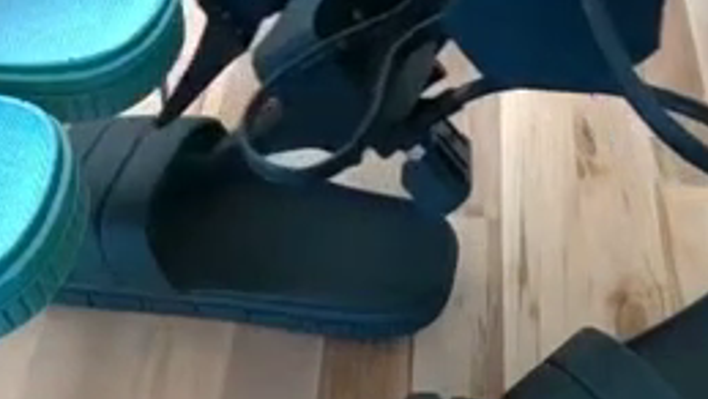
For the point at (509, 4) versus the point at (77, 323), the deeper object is the point at (77, 323).
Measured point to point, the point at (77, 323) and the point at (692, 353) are 28 cm apart.
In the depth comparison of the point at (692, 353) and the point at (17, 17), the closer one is the point at (17, 17).
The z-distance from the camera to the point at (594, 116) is 53 cm.
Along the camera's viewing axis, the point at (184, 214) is 44 cm out.
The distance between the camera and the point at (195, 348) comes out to 41 cm.
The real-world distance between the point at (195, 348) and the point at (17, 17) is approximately 18 cm.
